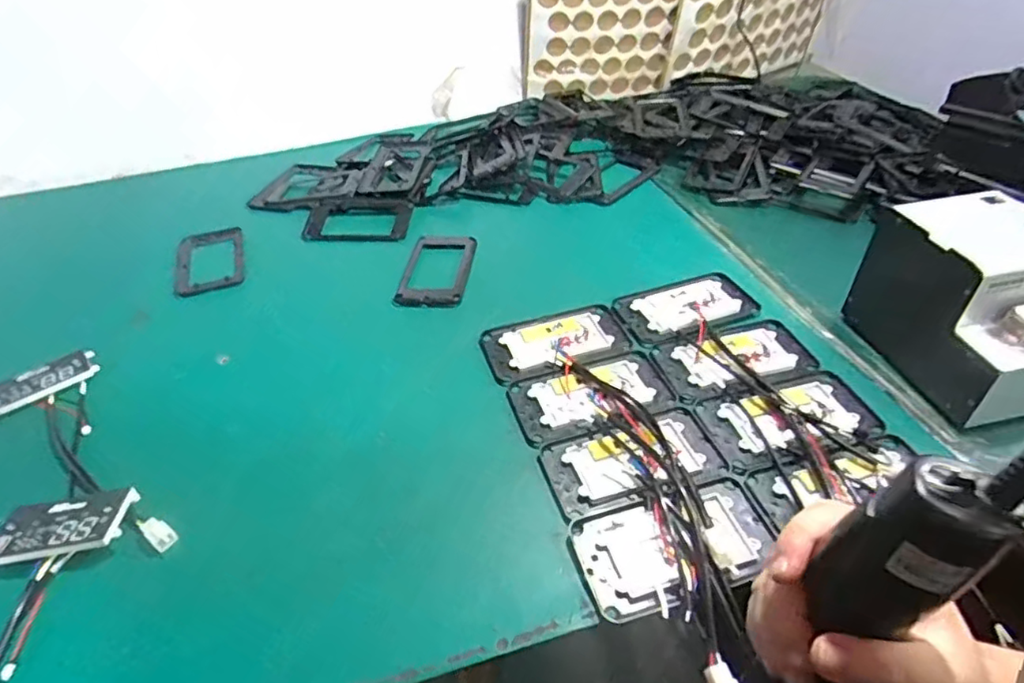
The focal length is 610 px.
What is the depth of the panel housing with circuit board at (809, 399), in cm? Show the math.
Edge pixels: (713, 441), (861, 398)
Actual size ≈ 14.8 cm
Size in the image = √((861 − 713)² + (441 − 398)²) = 154 px
Distance from the camera = focal length × actual size ÷ size in the image = 610 × 14.8 ÷ 154 = 58.6 cm
